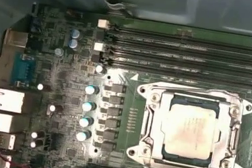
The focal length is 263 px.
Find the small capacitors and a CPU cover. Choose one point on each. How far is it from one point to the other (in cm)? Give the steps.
Small capacitors: pixel (87, 106), depth ≈ 22.7 cm
CPU cover: pixel (229, 136), depth ≈ 22.3 cm
Offset in the image plane ≈ 12.4 cm
Depth offset = 22.7 - 22.3 = 0.4 cm
Straight-line distance = sqrt(offset in the image plane^2 + depth offset^2) = sqrt(12.4^2 + 0.4^2) = 12.4 cm
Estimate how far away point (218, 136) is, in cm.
22.2
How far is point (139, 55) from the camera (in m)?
0.234
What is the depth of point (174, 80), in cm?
23.2
